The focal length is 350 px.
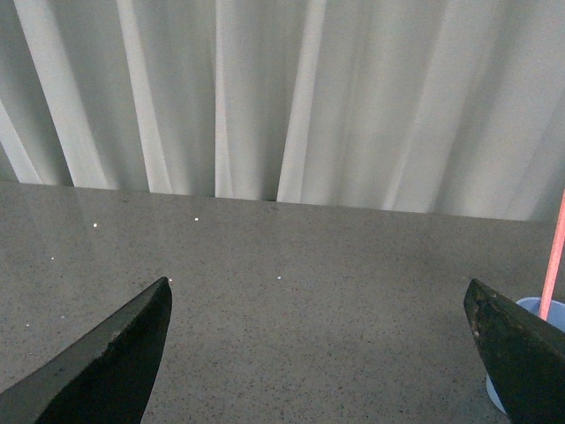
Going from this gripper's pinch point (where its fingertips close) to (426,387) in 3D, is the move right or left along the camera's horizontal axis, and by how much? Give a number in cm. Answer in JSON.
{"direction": "right", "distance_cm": 14.2}

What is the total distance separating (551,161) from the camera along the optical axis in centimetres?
59.2

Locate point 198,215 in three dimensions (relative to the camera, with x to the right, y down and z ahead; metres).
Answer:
(-0.150, -0.004, 0.627)

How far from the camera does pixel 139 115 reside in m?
0.581

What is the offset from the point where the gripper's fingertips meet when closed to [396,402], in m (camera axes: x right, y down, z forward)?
(0.106, 0.165, 0.250)

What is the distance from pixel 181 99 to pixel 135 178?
0.206 m

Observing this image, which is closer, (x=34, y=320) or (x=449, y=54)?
(x=34, y=320)

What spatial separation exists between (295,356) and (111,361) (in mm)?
348

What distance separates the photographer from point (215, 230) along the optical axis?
587mm

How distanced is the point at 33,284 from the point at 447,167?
666 millimetres

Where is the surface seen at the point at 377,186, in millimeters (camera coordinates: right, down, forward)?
(178, -57, 661)

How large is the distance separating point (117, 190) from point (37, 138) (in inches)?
6.43

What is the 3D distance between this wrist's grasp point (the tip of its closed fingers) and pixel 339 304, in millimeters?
374

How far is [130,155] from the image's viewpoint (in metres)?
0.667

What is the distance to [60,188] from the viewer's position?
2.255ft

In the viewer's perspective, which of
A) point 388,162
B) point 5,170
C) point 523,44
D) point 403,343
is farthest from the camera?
point 5,170

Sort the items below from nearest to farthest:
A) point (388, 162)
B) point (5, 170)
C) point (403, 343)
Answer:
1. point (403, 343)
2. point (388, 162)
3. point (5, 170)

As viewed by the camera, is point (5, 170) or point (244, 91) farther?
point (5, 170)

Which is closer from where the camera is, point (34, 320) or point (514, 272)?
point (34, 320)

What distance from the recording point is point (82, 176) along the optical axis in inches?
26.39

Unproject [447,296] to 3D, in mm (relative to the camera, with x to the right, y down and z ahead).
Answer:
(226, 108, 480)

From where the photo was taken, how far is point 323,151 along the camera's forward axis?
24.00 inches

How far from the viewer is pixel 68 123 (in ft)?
1.971

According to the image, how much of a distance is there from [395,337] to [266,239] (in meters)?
0.247

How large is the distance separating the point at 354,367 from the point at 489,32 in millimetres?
486

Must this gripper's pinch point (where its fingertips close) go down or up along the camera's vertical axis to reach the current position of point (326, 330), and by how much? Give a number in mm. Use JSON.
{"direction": "down", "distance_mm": 114}

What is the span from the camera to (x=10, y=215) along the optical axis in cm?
60.3
